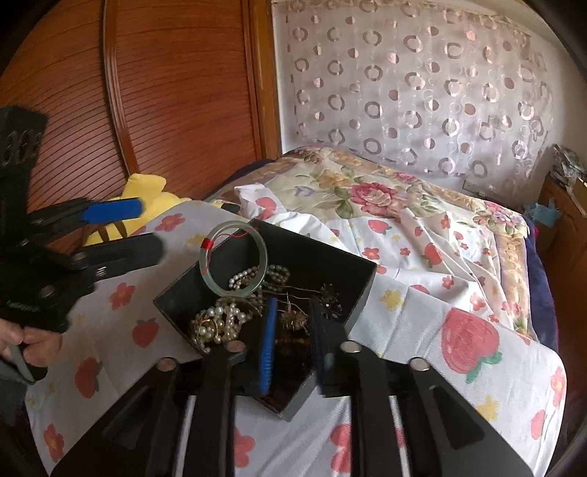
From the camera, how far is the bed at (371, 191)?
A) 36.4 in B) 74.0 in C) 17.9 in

A

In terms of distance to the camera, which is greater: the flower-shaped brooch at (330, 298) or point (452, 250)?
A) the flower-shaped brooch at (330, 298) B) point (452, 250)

B

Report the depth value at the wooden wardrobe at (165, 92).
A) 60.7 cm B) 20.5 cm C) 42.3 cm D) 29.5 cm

A

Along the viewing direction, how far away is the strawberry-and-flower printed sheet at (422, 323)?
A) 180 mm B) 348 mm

A

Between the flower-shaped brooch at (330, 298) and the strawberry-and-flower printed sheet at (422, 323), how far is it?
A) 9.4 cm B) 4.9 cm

A

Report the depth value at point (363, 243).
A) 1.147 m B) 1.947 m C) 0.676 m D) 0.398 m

C

